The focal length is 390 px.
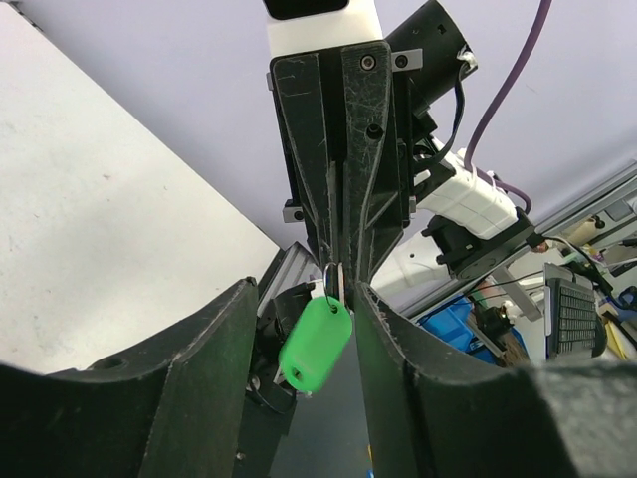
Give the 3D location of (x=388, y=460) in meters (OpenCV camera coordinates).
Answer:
(0.013, 0.040, 0.072)

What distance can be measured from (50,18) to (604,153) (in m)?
1.082

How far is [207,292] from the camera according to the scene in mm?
651

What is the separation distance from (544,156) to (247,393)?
643 millimetres

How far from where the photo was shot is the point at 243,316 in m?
0.121

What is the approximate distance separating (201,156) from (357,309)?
0.804 meters

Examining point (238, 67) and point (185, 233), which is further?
point (238, 67)

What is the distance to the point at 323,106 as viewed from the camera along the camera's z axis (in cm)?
18.9

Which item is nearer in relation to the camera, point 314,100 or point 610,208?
point 314,100

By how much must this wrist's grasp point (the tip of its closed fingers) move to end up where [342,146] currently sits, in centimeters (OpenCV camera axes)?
(1.8, -6.5, 4.4)

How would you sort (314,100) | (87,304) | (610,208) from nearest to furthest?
(314,100)
(87,304)
(610,208)

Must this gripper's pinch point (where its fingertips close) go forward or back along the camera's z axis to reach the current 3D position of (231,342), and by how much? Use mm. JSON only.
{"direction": "back", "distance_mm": 44}

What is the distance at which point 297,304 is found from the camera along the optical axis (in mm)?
572

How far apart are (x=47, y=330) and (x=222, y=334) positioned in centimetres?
46.9

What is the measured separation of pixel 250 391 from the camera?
0.583 metres

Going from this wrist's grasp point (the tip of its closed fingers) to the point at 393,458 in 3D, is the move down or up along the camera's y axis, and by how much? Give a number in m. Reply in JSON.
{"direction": "down", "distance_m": 0.022}

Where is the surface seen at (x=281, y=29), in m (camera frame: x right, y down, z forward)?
(-0.018, -0.111, 0.202)

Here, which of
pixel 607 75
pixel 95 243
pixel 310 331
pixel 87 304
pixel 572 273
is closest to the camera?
pixel 310 331

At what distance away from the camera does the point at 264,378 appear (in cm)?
61.4

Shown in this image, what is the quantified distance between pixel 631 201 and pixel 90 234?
87.4cm

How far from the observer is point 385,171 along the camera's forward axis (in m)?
0.210

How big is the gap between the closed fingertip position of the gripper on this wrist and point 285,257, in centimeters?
70.9

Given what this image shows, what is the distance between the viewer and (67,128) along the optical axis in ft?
2.137

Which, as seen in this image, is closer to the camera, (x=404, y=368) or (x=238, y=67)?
(x=404, y=368)

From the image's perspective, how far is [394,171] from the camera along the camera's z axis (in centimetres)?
21.0

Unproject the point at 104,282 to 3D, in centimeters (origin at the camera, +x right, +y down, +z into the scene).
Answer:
(-29.4, 5.4, 53.7)

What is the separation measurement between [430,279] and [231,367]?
18.84 inches
